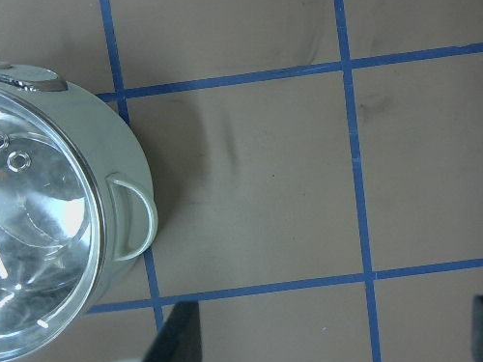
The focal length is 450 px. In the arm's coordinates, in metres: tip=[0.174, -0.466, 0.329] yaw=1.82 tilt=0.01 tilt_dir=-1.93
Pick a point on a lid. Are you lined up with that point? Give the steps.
Lid: pixel (42, 204)
Where the gripper would land: (315, 169)
Offset right in the image ~ -0.270 m
Offset up in the image ~ -0.022 m
Image right, in the arm's axes = (cos(yaw), sin(yaw)) = (cos(1.82), sin(1.82)) = (-0.247, 0.969)
Image up, in the arm's axes = (-sin(yaw), cos(yaw)) = (-0.969, -0.247)
Move = offset right * image right + offset up * image up = -0.270 * (-0.247, 0.969) + (-0.022) * (-0.969, -0.247) = (0.088, -0.256) m
Goal = tip + move = (0.174, -0.466) + (0.088, -0.256) = (0.262, -0.722) m
Distance to move = sqrt(0.088**2 + (-0.256)**2) = 0.271 m
Lined up (within 0.02 m)? 0.271 >= 0.02, so no
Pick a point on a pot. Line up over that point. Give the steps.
Pot: pixel (72, 218)
Where the gripper would land: (315, 169)
Offset right in the image ~ -0.240 m
Offset up in the image ~ -0.037 m
Image right, in the arm's axes = (cos(yaw), sin(yaw)) = (cos(1.82), sin(1.82)) = (-0.247, 0.969)
Image up, in the arm's axes = (-sin(yaw), cos(yaw)) = (-0.969, -0.247)
Move = offset right * image right + offset up * image up = -0.240 * (-0.247, 0.969) + (-0.037) * (-0.969, -0.247) = (0.095, -0.223) m
Goal = tip + move = (0.174, -0.466) + (0.095, -0.223) = (0.269, -0.689) m
Distance to move = sqrt(0.095**2 + (-0.223)**2) = 0.242 m
Already lined up (within 0.02 m)? 0.242 >= 0.02, so no
